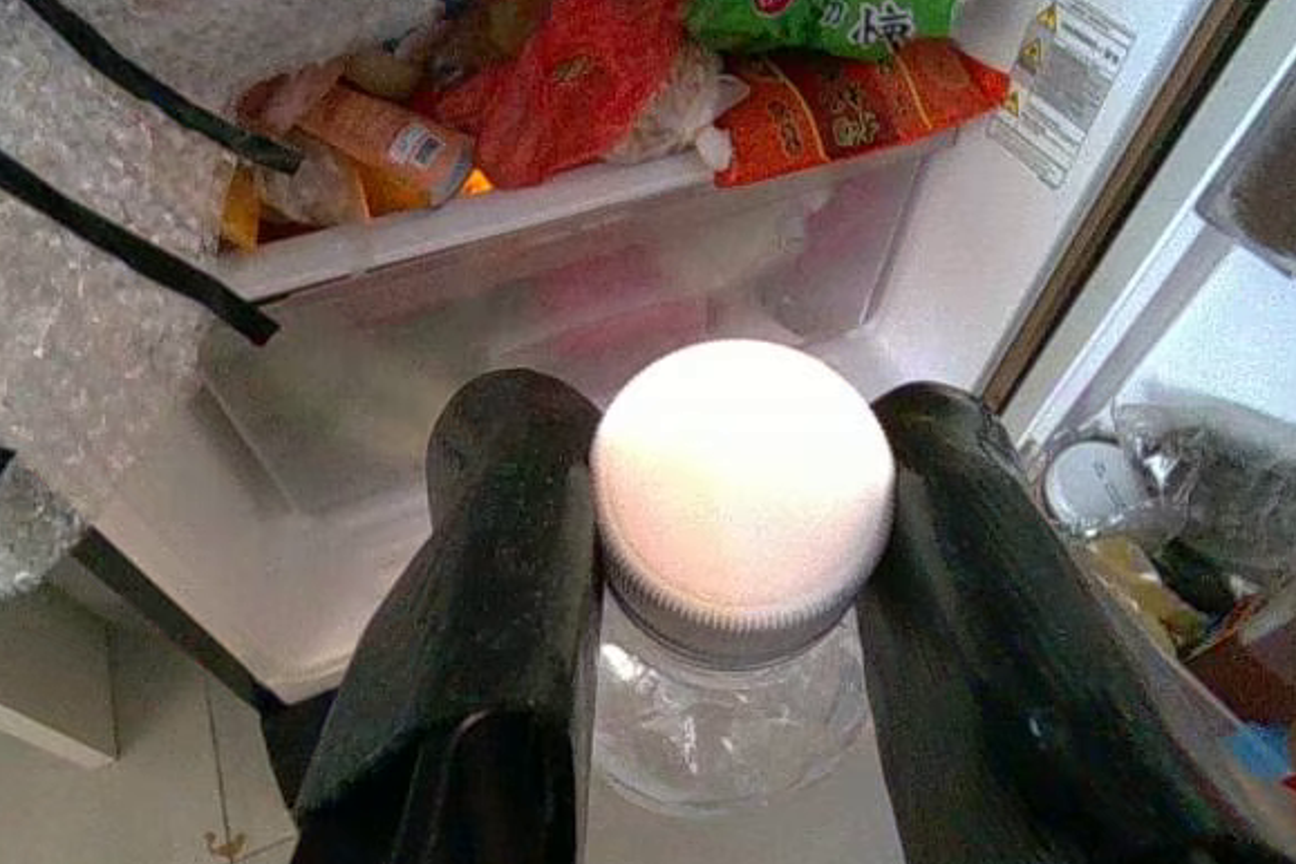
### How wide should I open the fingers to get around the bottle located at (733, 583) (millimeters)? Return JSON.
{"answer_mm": 22}

